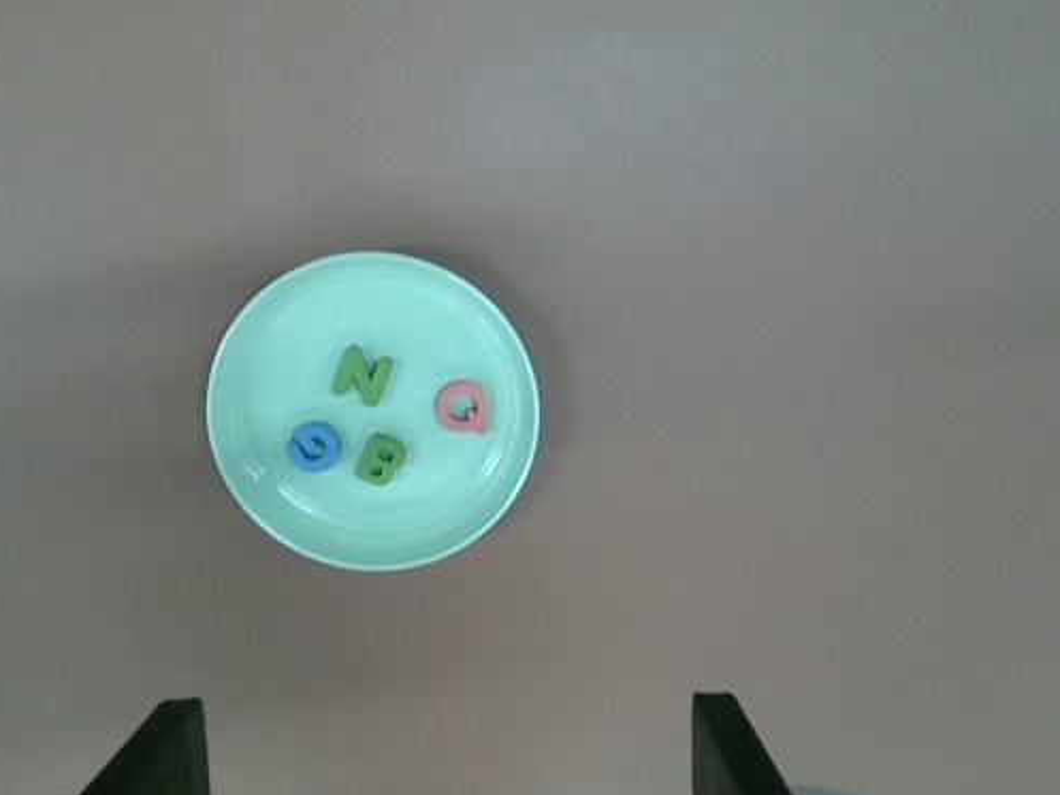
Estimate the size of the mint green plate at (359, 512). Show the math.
Actual size ≈ 19.7 cm
Edges: (207, 411), (538, 411)
Size in the image = 538 - 207 = 331 px
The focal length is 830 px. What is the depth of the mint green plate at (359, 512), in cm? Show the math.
Depth = focal length * actual size / size in the image = 830 * 19.7 / 331 = 49.4 cm
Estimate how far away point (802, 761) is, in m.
0.606
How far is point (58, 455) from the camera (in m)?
0.518
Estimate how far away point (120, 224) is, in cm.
48.3
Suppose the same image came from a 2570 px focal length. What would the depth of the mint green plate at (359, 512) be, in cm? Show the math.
Depth = focal length * actual size / size in the image = 2570 * 19.7 / 331 = 153.0 cm
